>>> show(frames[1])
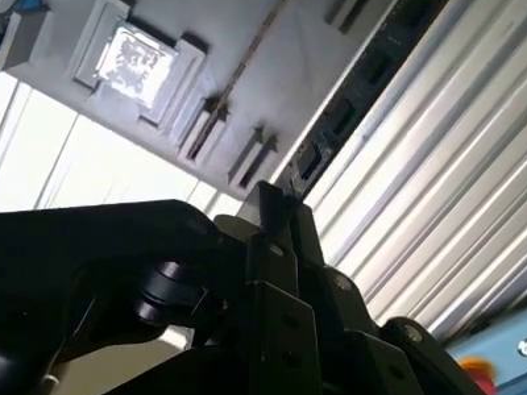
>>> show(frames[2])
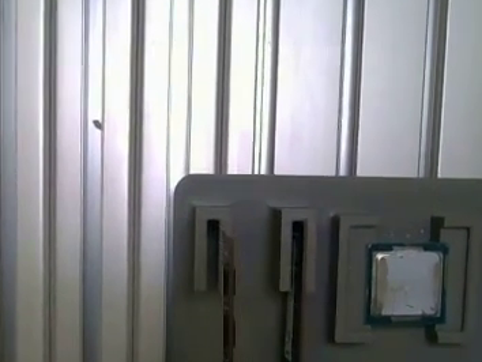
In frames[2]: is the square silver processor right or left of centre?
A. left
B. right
B. right
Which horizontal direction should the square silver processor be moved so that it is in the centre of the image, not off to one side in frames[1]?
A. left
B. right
B. right
